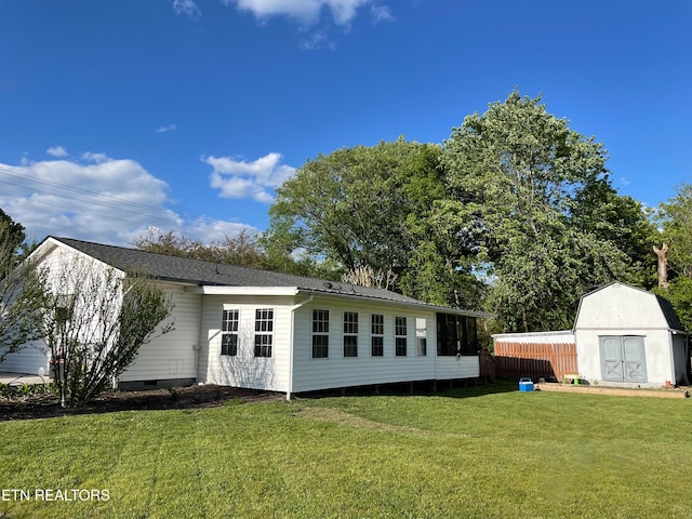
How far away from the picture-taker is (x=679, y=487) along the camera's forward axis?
16.5 feet

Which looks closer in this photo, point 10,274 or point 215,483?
point 215,483

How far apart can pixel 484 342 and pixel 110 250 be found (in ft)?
70.2

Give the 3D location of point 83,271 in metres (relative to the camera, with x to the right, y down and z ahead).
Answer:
(-5.56, 0.26, 9.64)

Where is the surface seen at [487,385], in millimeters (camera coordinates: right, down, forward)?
(5762, 5143, 18578)

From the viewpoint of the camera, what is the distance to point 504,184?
25.4 metres

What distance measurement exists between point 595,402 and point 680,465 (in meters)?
7.90

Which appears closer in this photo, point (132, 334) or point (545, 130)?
point (132, 334)

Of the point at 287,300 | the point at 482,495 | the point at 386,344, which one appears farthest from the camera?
the point at 386,344

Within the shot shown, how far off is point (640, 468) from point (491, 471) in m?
2.10

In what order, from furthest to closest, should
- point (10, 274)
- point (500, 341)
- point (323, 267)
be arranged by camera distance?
1. point (323, 267)
2. point (500, 341)
3. point (10, 274)

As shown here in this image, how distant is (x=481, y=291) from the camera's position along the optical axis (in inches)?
1139

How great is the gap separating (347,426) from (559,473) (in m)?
3.63

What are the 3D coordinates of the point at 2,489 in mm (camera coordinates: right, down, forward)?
(-3351, 2243, 4441)

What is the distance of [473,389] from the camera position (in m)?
16.7

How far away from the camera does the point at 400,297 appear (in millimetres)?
20266

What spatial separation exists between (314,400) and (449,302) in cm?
1916

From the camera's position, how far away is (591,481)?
5.18 metres

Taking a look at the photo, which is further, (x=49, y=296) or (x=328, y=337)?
(x=328, y=337)

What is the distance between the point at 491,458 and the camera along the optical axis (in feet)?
19.6

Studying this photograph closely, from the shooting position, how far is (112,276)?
9234mm

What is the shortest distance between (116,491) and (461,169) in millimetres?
26562

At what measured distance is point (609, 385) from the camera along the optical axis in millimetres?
17469
